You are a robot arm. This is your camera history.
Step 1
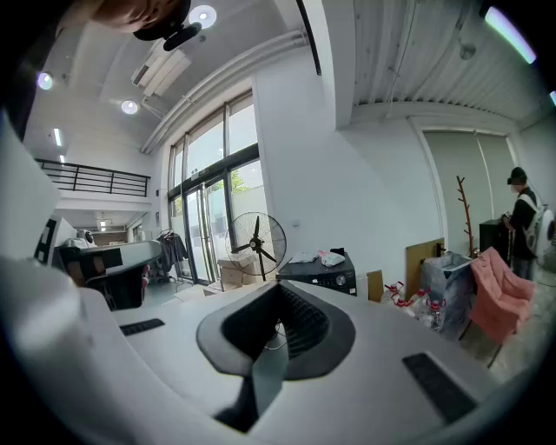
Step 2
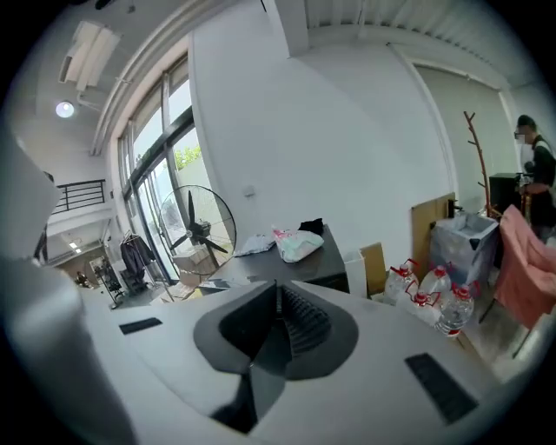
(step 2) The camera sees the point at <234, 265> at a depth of 0.7m.
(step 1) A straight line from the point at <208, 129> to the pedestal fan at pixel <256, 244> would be 4.2m long.
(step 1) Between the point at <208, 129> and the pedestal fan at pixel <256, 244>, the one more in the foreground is the pedestal fan at pixel <256, 244>.
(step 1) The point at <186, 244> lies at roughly 3.8m from the camera.
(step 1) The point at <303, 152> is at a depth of 2.0m.
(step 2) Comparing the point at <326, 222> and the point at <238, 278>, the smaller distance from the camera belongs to the point at <238, 278>.
